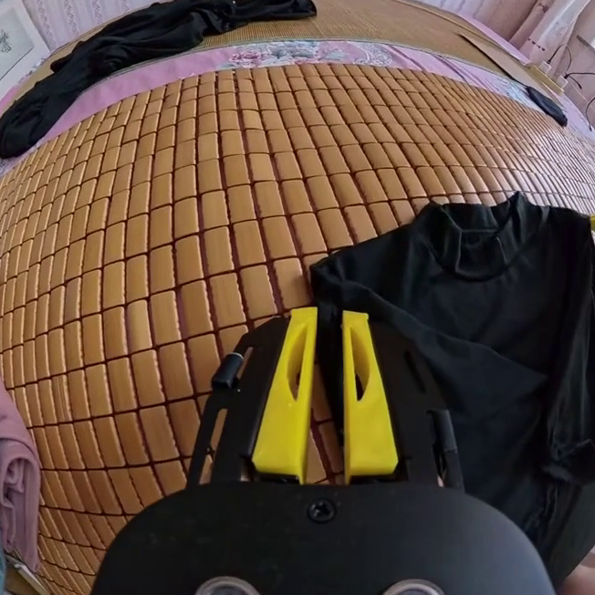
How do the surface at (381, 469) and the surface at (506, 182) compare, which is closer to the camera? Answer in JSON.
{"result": "surface at (381, 469)"}
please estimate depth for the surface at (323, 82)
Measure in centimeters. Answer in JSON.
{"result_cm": 27.7}
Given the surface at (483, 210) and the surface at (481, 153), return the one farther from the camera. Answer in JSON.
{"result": "surface at (481, 153)"}
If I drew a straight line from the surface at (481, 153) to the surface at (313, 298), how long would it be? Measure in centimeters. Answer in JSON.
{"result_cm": 30.6}
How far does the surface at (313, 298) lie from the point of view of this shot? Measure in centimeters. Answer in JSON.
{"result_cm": 18.8}
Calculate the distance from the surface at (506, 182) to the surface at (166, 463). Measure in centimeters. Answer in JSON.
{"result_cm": 46.3}
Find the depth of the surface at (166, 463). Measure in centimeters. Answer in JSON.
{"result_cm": 14.9}
